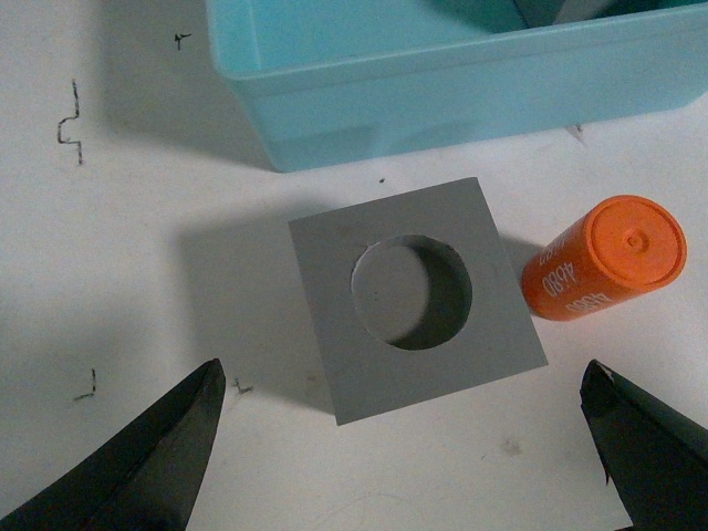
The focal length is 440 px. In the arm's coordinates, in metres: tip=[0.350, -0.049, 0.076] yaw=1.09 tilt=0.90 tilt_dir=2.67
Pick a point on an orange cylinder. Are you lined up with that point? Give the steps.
Orange cylinder: at (623, 251)
Spot straight below the gripper: (373, 398)
Gap right in the picture ~ 0.109 m
Gap up in the picture ~ 0.064 m
Picture right, in the arm's axes = (cos(yaw), sin(yaw)) = (cos(1.09), sin(1.09)) = (0.462, 0.887)
Picture up, in the arm's axes = (-sin(yaw), cos(yaw)) = (-0.887, 0.462)
Move = gap right * picture right + gap up * picture up = 0.109 * (0.462, 0.887) + 0.064 * (-0.887, 0.462) = (-0.006, 0.126) m
Goal = tip + move = (0.350, -0.049) + (-0.006, 0.126) = (0.344, 0.077) m
Distance to move = sqrt((-0.006)**2 + 0.126**2) = 0.126 m
Lined up (within 0.02 m)? 0.126 >= 0.02, so no
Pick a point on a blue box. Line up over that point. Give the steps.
Blue box: at (337, 82)
Spot straight below the gripper: (373, 398)
Gap right in the picture ~ -0.019 m
Gap up in the picture ~ 0.138 m
Picture right, in the arm's axes = (cos(yaw), sin(yaw)) = (cos(1.09), sin(1.09)) = (0.462, 0.887)
Picture up, in the arm's axes = (-sin(yaw), cos(yaw)) = (-0.887, 0.462)
Move = gap right * picture right + gap up * picture up = -0.019 * (0.462, 0.887) + 0.138 * (-0.887, 0.462) = (-0.131, 0.047) m
Goal = tip + move = (0.350, -0.049) + (-0.131, 0.047) = (0.219, -0.002) m
Distance to move = sqrt((-0.131)**2 + 0.047**2) = 0.139 m
Lined up to begin with (within 0.02 m)? 0.139 >= 0.02, so no
